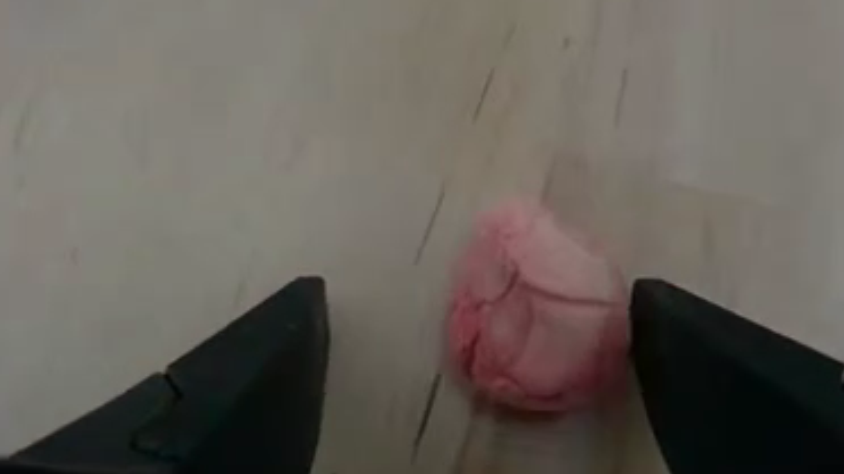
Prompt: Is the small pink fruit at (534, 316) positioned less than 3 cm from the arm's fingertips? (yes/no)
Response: Yes

